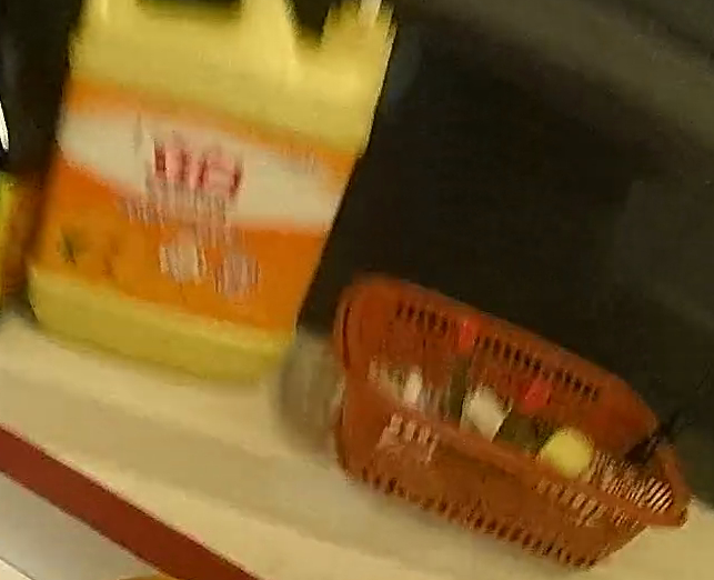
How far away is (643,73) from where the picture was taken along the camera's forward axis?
0.414 m

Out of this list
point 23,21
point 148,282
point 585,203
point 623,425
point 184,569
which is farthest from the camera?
point 623,425

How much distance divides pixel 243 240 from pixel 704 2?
276mm

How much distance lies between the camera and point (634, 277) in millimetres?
484

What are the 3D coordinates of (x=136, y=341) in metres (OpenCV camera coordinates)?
(-0.117, 0.026, 0.429)

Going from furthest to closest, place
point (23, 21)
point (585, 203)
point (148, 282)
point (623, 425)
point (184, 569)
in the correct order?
point (623, 425) → point (585, 203) → point (148, 282) → point (23, 21) → point (184, 569)

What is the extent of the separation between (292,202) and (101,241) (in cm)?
9.7

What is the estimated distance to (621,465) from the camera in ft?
1.616

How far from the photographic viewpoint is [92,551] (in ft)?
0.841

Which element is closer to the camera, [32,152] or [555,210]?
[32,152]

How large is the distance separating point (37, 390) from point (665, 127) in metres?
0.369

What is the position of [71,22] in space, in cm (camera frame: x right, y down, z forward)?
(-13.2, -13.8, 38.2)

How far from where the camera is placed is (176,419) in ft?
1.380

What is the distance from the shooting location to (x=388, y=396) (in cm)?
39.1

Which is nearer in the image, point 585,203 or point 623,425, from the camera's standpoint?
point 585,203

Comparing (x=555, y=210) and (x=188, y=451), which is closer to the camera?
(x=188, y=451)

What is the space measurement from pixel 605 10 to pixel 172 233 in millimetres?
250

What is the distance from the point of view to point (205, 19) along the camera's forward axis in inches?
14.82

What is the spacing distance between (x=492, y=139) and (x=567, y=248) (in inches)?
3.22

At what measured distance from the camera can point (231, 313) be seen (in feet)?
1.388

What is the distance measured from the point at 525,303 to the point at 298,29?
21.4cm

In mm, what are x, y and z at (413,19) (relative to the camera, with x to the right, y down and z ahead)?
(34, -138, 407)

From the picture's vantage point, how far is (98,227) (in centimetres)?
39.7
